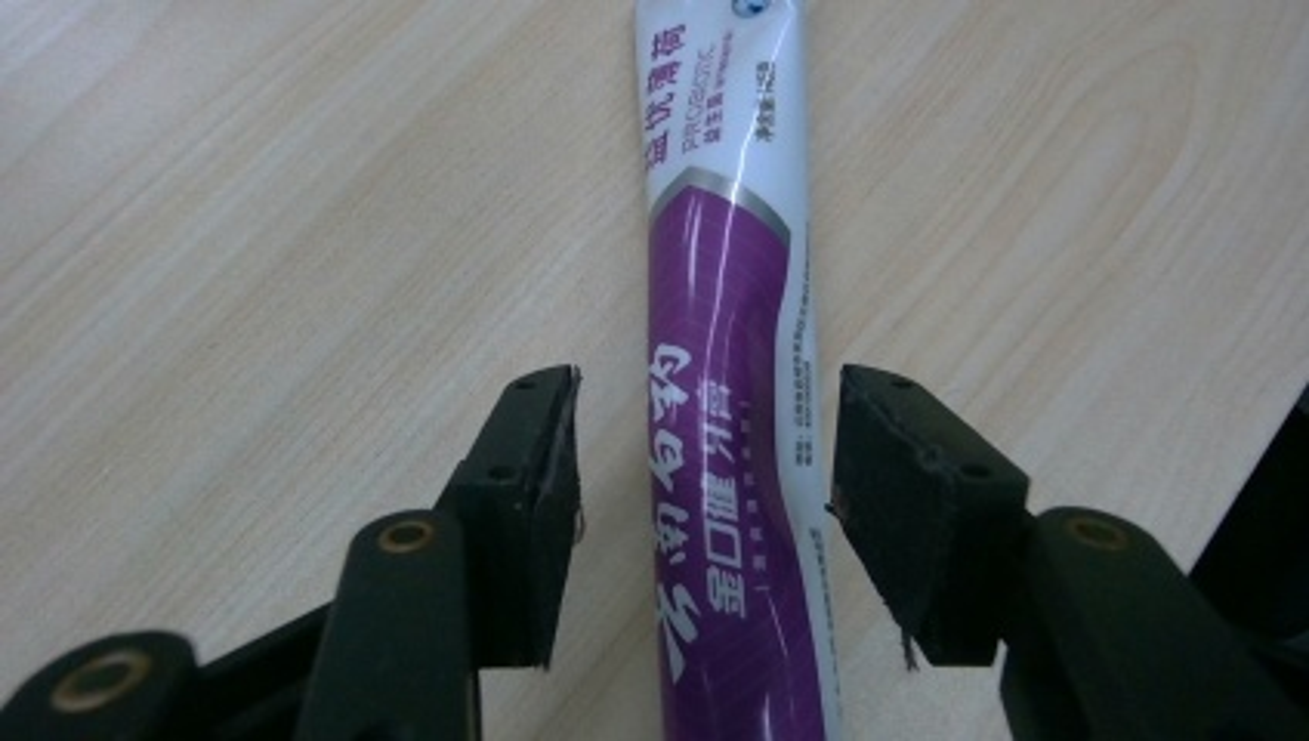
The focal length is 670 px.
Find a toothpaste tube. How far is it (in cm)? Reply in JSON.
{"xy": [727, 449], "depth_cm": 11.5}
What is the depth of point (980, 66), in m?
0.163
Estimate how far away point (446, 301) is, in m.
0.148
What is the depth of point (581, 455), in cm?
14.1
